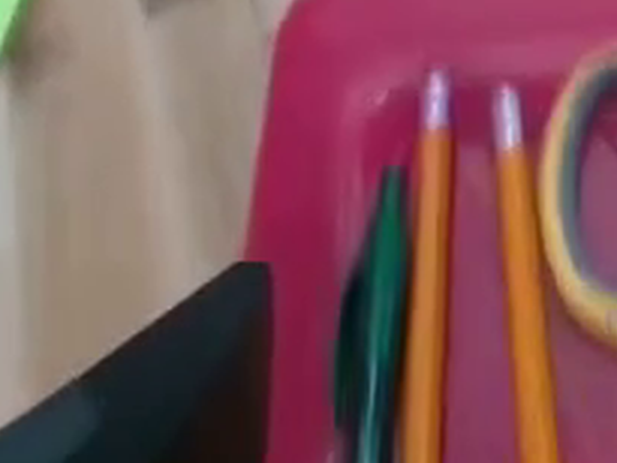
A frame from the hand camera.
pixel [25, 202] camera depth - 26.7 cm
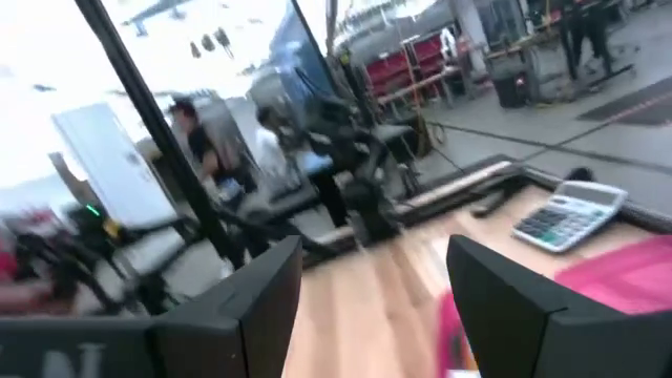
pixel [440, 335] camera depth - 41.4 cm
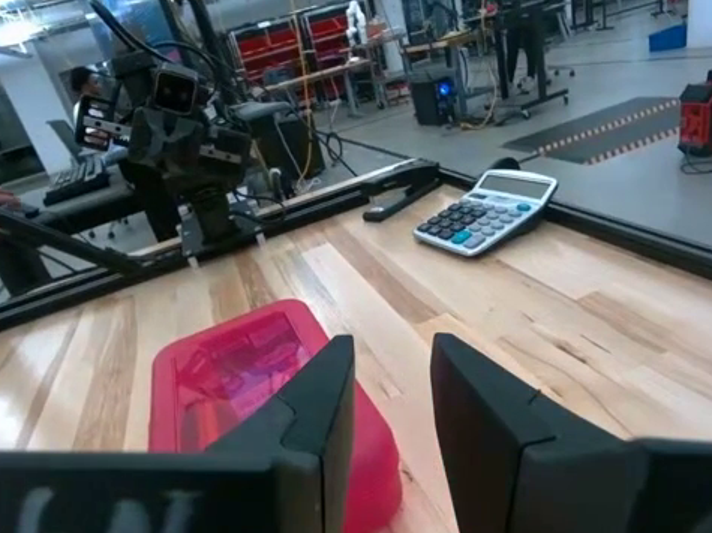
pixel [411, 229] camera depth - 62.7 cm
